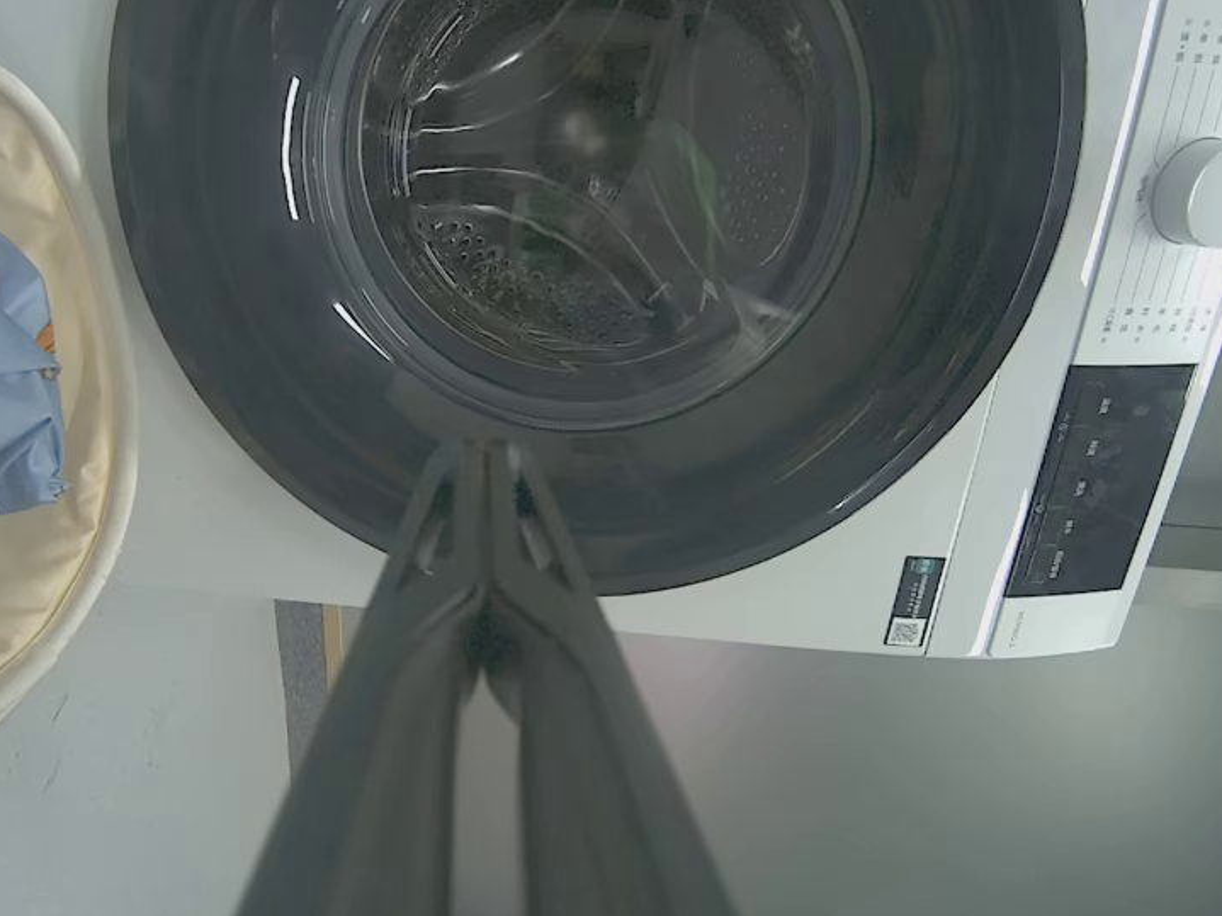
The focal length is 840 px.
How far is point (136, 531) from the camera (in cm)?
57.8
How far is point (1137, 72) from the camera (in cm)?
40.5
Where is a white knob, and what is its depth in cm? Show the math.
Position in the image: (1204, 192)
Edge pixels: (1198, 245), (1217, 138)
Span in the image = √((1217 - 1198)² + (245 - 138)²) = 109 px
Real span ≈ 5.4 cm
Depth = focal length · real span / span in the image = 840 · 5.4 / 109 = 41.6 cm
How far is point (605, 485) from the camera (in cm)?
48.0
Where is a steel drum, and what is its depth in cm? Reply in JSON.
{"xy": [514, 265], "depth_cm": 49.9}
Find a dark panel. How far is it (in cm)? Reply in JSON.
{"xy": [1098, 476], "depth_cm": 49.0}
